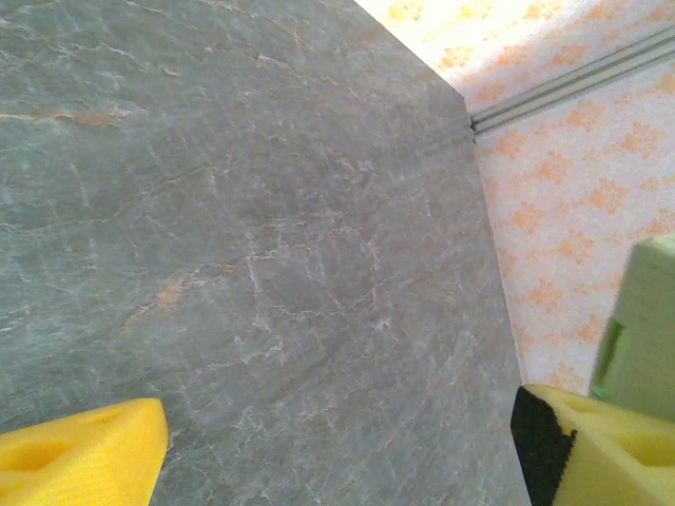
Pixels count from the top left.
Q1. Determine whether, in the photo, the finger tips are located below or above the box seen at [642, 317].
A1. below

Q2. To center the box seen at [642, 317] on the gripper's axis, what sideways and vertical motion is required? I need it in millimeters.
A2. 58 mm to the right and 27 mm up

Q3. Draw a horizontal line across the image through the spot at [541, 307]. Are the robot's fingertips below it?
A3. yes

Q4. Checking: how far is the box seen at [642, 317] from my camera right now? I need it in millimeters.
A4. 79 mm

